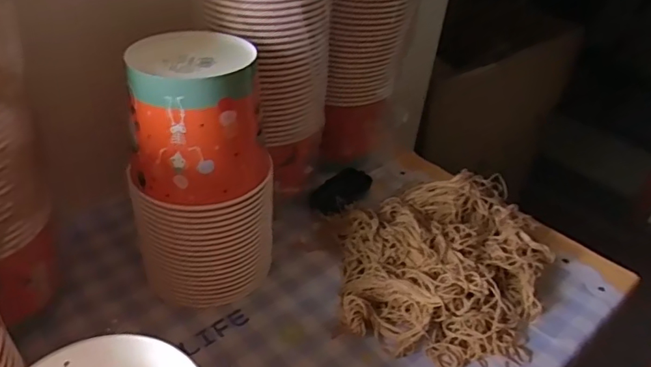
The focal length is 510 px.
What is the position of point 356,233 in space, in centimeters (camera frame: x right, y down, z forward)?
(3.9, 6.4, 66.1)

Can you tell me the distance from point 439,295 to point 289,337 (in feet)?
0.581

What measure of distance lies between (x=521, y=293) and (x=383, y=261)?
172mm

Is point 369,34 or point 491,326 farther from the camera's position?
point 369,34

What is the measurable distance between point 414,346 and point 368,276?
0.102m

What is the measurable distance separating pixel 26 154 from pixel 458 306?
1.595ft

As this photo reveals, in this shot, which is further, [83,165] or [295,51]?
[83,165]

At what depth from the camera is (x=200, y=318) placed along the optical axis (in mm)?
594

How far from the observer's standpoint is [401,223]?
655 millimetres

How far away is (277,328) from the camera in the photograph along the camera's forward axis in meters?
0.594

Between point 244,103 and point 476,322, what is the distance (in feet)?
1.173

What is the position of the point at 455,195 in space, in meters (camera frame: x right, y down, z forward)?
(0.177, 0.017, 0.714)

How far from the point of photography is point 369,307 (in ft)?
1.954

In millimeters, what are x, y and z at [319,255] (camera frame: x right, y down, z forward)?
(-8, 99, 708)

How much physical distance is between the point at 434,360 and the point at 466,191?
9.91 inches

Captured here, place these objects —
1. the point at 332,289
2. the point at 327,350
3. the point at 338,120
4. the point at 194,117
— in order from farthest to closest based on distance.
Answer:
the point at 338,120, the point at 332,289, the point at 327,350, the point at 194,117

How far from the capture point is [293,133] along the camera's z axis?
0.650 m

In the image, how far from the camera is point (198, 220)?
0.539m

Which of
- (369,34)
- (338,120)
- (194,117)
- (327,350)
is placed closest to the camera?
(194,117)

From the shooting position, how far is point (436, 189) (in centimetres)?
73.5

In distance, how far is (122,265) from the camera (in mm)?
651

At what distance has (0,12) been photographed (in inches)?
16.01

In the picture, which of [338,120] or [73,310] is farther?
[338,120]
